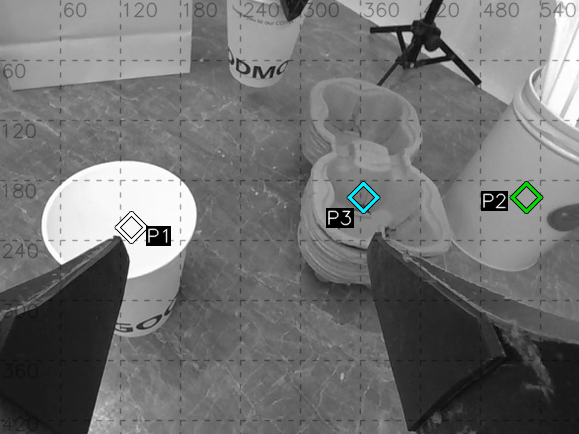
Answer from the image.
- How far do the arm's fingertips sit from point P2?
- Around 12 in, I'd say.
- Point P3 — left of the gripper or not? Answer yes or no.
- No
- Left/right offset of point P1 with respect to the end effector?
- Close to 3 in left.
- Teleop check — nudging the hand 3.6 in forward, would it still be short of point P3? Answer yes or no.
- Yes
